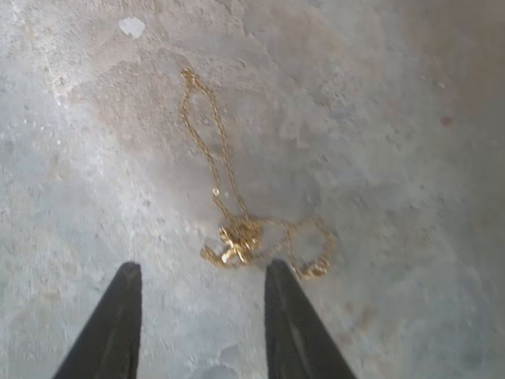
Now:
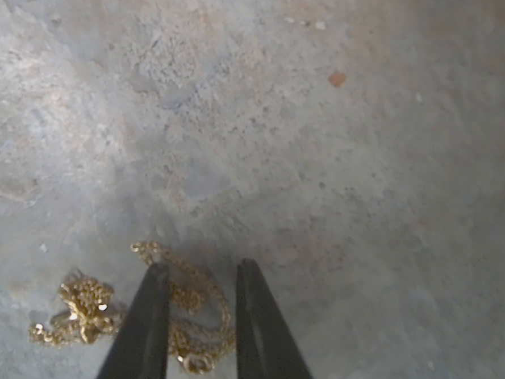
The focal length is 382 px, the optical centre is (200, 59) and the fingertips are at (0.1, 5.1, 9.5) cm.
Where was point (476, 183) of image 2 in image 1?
out of view
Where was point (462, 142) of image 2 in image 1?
out of view
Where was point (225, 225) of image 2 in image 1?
[353, 202]
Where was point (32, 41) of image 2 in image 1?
[255, 56]
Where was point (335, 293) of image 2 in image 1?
[416, 261]
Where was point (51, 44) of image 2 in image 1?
[267, 61]
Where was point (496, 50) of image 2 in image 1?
out of view
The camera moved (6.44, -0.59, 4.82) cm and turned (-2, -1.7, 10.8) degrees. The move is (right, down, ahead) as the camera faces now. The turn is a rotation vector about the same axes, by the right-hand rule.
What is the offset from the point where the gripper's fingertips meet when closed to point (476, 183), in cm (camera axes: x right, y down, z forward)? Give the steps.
Same point in image 1: out of view, so can't triangulate
Depth by eye: about 9.1 cm
Right of the camera: about 6.6 cm
Down from the camera: about 2.7 cm
From the fingertips = (right, down, depth) - fingertips = (6.6, 2.7, 9.1) - (0.1, 5.1, 9.5) = (6.5, -2.4, -0.4) cm
Between the fingers? no
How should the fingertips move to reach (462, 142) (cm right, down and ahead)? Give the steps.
Same point in image 1: out of view, so can't triangulate
Depth by eye: about 9.0 cm
Right of the camera: about 6.2 cm
Down from the camera: about 1.8 cm
From the fingertips = (right, down, depth) - fingertips = (6.2, 1.8, 9.0) - (0.1, 5.1, 9.5) = (6.1, -3.3, -0.5) cm
Between the fingers? no
